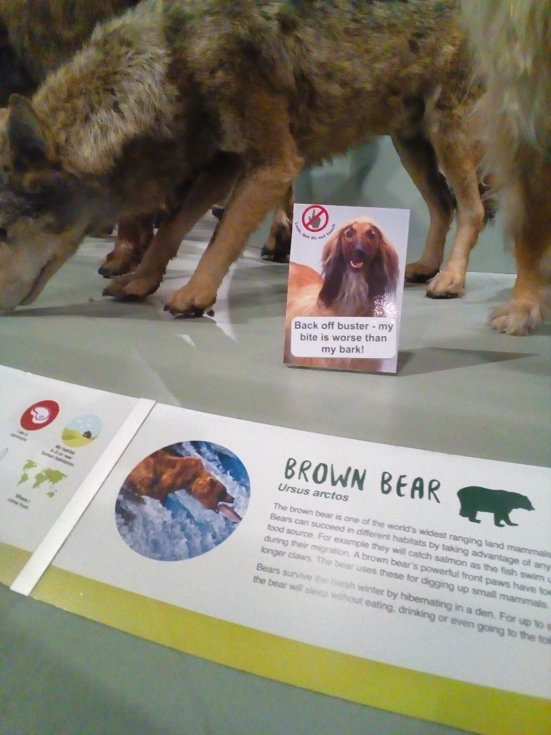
1. Ignore everything else; how wide is the small sign card?
14.3 cm.
2. For this image, determine the depth of the small sign card.
74.4 cm.
3. Length of the small sign card (longest side)?
20.5 cm.
